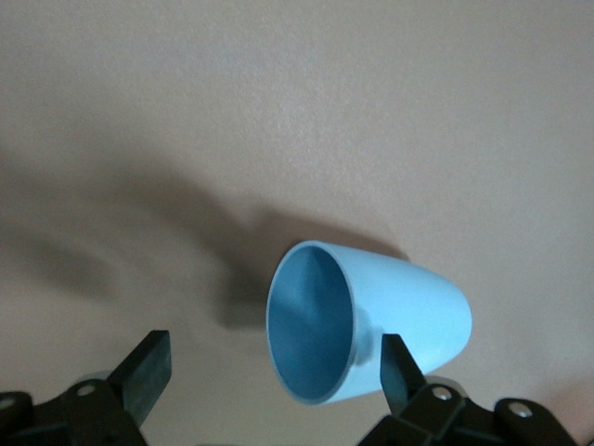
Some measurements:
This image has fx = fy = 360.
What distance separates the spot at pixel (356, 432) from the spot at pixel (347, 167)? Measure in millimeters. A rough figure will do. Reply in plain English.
The 3D distance between the spot at pixel (356, 432) and the spot at pixel (347, 167) comes to 230 millimetres.
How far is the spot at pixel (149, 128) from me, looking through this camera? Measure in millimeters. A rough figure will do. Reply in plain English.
The depth of the spot at pixel (149, 128) is 149 millimetres.
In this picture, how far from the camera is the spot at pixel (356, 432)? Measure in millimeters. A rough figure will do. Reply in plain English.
The spot at pixel (356, 432) has a depth from the camera of 298 millimetres.
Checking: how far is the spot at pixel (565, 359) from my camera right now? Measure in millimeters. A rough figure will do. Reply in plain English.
The camera sees the spot at pixel (565, 359) at a depth of 395 millimetres.
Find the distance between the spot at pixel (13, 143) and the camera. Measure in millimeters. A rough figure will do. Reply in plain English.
The spot at pixel (13, 143) sits 134 millimetres from the camera.
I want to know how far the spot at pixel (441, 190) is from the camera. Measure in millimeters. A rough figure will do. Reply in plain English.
From the lens, the spot at pixel (441, 190) is about 224 millimetres away.
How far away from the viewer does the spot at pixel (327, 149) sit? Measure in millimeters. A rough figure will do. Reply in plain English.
The depth of the spot at pixel (327, 149) is 183 millimetres.
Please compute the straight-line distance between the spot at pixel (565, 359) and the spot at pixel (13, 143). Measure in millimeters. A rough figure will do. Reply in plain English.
A straight line from the spot at pixel (565, 359) to the spot at pixel (13, 143) would be 511 millimetres long.
